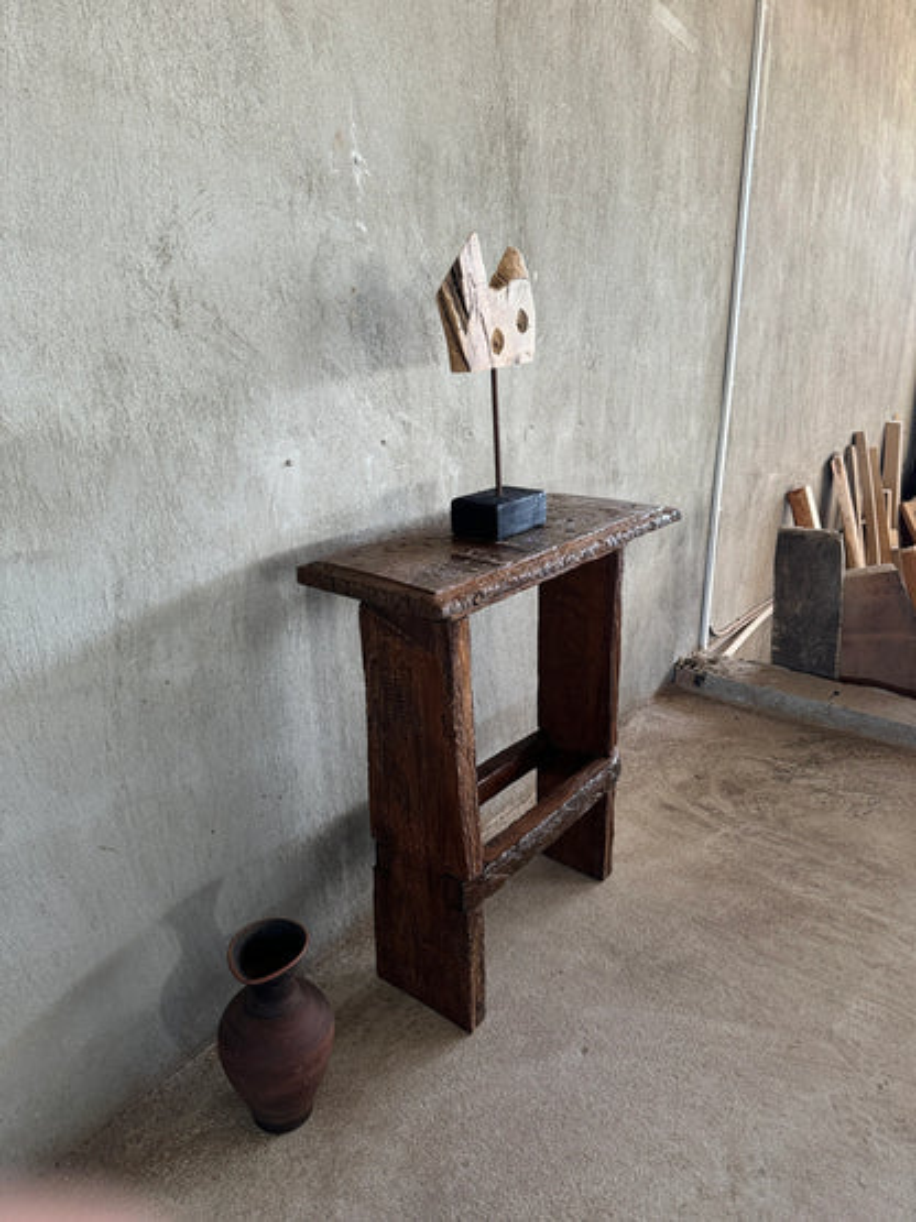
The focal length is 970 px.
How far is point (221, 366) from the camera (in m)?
1.655
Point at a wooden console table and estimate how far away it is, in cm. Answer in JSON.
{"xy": [443, 725], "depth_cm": 177.9}
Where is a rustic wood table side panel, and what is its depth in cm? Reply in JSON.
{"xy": [582, 694], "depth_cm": 226.5}
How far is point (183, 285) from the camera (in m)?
1.581
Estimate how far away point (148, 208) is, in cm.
152.3
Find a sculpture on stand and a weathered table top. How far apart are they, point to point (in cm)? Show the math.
Sculpture on stand: pixel (492, 348), depth ≈ 180.3 cm
Weathered table top: pixel (478, 564), depth ≈ 173.0 cm
Gap across the image ≈ 40.3 cm
Depth gap = 180.3 − 173.0 = 7.3 cm
Straight-line distance = √(gap across the image² + depth gap²) = √(40.3² + 7.3²) = 41.0 cm
